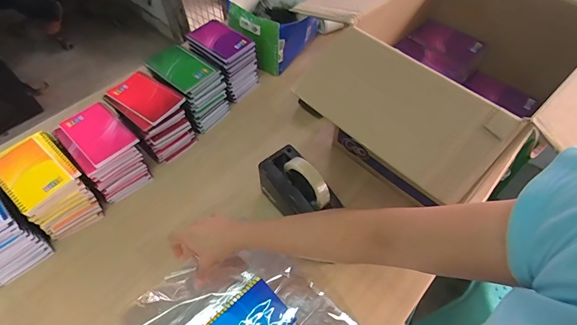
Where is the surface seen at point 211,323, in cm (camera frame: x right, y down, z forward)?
(-11.2, 23.3, 51.2)

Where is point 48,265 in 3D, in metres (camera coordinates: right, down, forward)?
(-0.418, 0.180, 0.621)

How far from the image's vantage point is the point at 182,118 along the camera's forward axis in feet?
2.357

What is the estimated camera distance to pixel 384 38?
853 mm

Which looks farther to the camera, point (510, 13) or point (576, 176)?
point (510, 13)

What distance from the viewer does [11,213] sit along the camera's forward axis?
55.1 cm

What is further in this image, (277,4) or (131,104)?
(277,4)

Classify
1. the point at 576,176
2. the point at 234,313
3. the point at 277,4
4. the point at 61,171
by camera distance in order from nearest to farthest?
the point at 576,176
the point at 234,313
the point at 61,171
the point at 277,4

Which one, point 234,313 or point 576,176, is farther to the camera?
point 234,313

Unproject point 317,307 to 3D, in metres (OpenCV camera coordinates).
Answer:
(0.047, 0.238, 0.576)

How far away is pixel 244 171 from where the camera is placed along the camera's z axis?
82.2 centimetres

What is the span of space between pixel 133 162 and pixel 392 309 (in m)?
0.535

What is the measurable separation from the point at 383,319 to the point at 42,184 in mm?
593

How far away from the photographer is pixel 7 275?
59.5cm

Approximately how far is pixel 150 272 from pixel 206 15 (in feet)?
6.303

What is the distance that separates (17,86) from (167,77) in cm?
199.2

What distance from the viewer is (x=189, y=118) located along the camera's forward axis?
2.500ft

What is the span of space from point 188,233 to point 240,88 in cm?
42.3

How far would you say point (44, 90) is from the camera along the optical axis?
93.67 inches

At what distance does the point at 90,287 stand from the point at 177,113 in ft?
1.134

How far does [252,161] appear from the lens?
2.699 feet

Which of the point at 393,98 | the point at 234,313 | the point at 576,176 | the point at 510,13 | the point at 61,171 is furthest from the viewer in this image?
the point at 510,13

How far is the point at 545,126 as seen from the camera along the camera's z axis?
1.387ft
